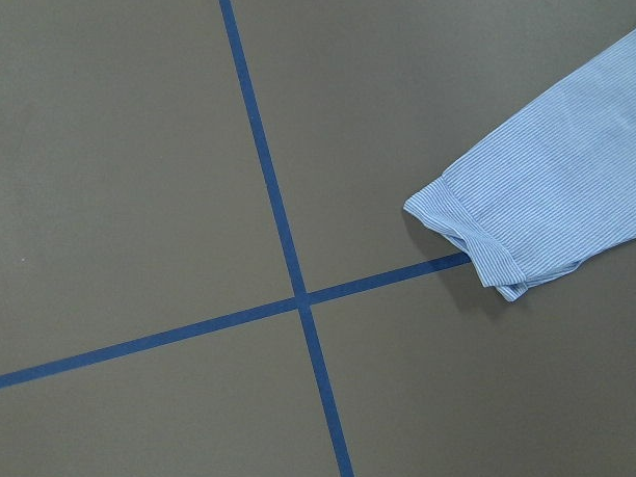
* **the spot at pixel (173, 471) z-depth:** 368mm
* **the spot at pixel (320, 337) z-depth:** 383mm
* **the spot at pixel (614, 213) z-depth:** 392mm
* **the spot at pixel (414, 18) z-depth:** 426mm
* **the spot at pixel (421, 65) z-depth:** 419mm
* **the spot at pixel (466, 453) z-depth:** 367mm
